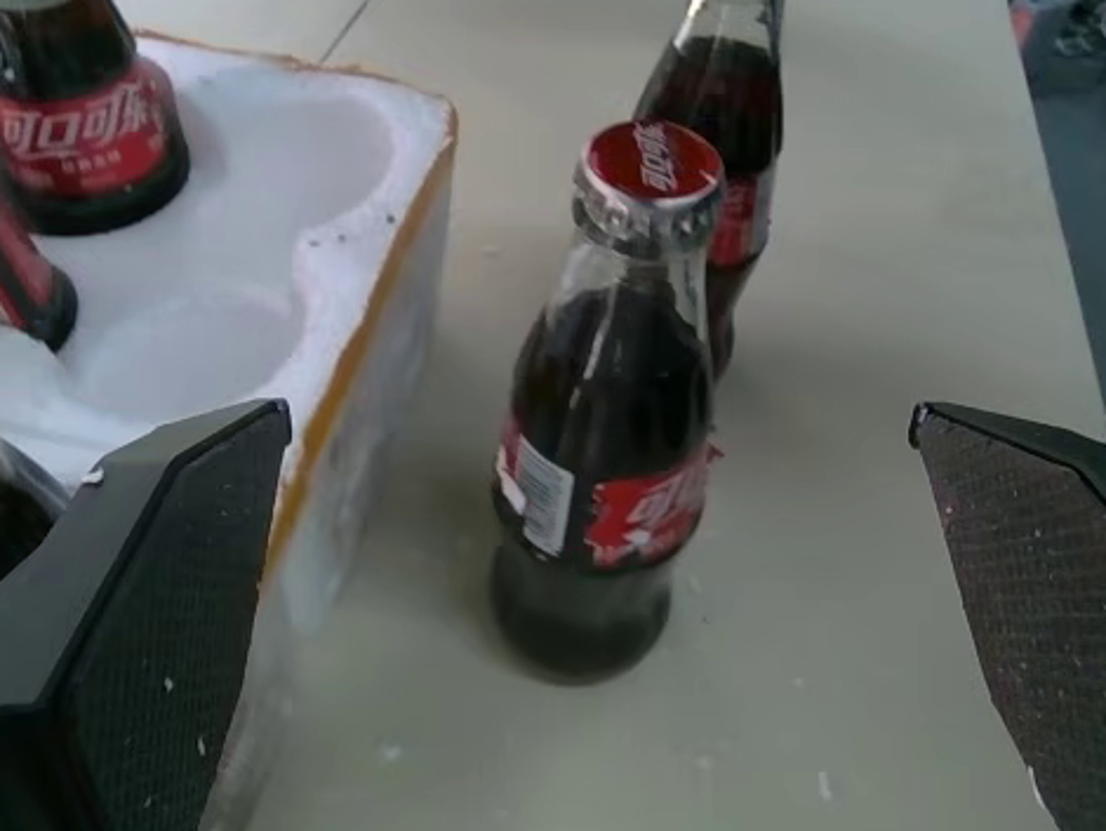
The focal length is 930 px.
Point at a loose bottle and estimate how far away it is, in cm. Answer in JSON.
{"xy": [615, 431], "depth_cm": 20.9}
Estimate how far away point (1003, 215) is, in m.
0.457
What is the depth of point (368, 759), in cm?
26.6
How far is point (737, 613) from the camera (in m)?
0.301
